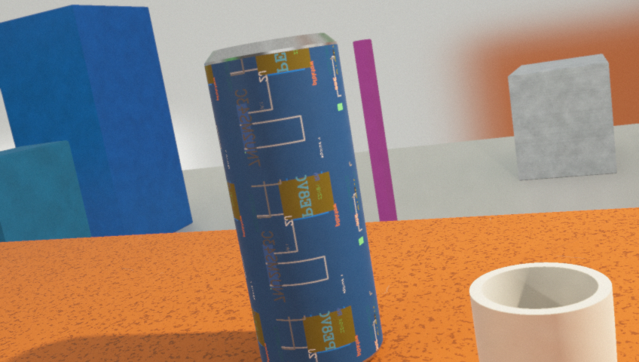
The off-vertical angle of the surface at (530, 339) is 0 deg.
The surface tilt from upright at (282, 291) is 0 deg.
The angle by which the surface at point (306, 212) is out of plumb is 0 deg.
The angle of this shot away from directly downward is 79 deg.
